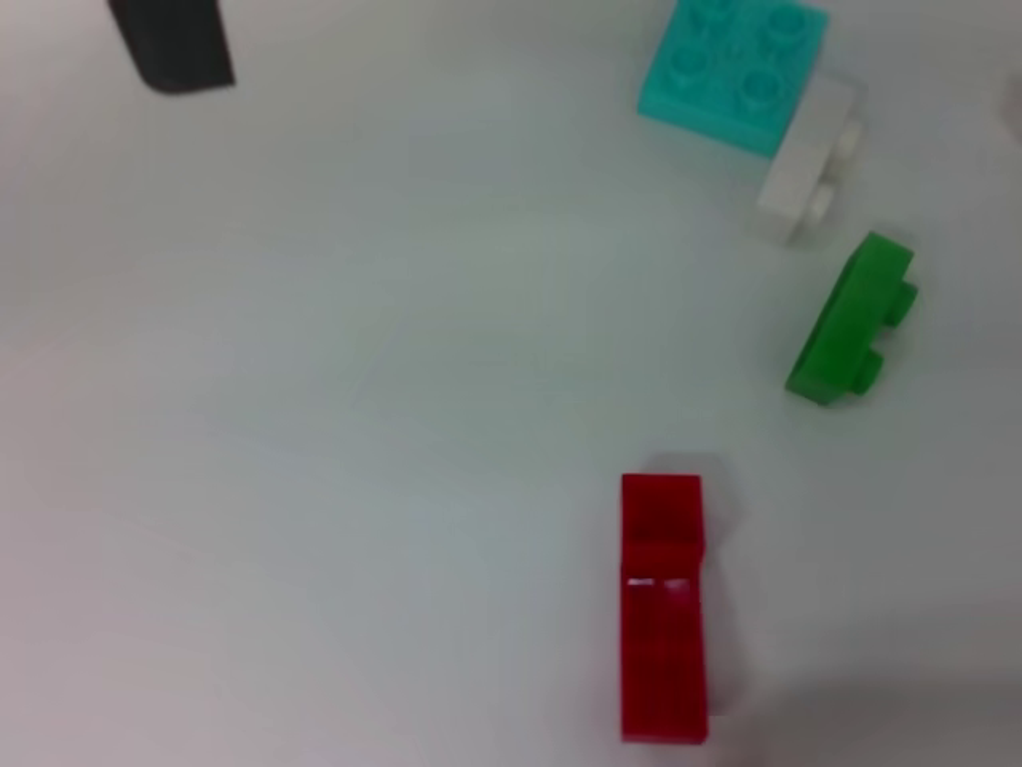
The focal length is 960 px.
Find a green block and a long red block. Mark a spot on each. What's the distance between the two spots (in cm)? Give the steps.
Green block: at (853, 318), depth ≈ 19.0 cm
Long red block: at (661, 608), depth ≈ 18.2 cm
Difference in the image plane ≈ 6.7 cm
Depth difference = 19.0 - 18.2 = 0.8 cm
Total distance = √(difference in the image plane² + depth difference²) = √(6.7² + 0.8²) = 6.7 cm
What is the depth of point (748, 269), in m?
0.207
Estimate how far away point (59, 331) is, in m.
0.212
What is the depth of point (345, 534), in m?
0.198
